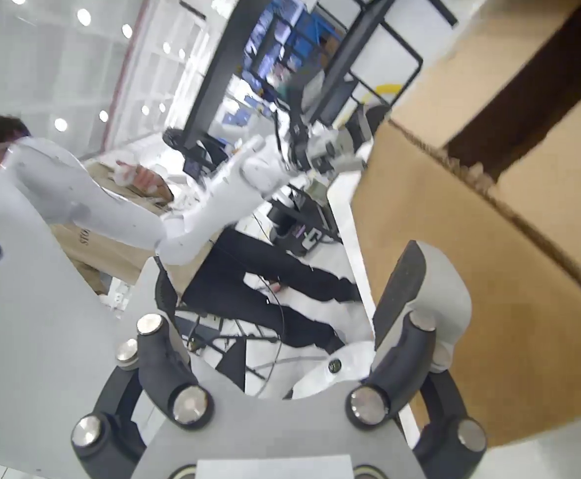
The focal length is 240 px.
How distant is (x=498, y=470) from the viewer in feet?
0.61

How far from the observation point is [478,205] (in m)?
0.14

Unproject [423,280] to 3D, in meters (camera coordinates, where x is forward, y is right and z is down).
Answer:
(0.077, 0.042, 0.014)

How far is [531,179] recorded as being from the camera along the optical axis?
0.12m

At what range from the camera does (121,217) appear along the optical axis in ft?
1.67

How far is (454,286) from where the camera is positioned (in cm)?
7.7

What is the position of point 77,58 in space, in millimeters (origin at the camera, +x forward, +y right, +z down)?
(3661, -3649, -3093)

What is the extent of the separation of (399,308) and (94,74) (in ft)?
20.57

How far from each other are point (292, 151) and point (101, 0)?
18.738 ft

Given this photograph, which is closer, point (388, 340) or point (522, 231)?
point (388, 340)

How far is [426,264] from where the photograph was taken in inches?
3.16

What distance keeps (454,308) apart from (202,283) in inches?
38.88

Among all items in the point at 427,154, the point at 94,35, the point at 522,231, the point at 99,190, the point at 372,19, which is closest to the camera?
the point at 522,231

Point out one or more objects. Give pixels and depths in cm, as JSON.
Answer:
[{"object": "cardboard box", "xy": [500, 278], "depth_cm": 11.5}]

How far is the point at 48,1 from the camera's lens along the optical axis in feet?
8.87

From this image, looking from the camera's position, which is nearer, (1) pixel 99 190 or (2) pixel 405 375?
(2) pixel 405 375

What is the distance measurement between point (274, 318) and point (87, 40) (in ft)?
18.53

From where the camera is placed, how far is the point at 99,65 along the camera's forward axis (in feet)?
13.35
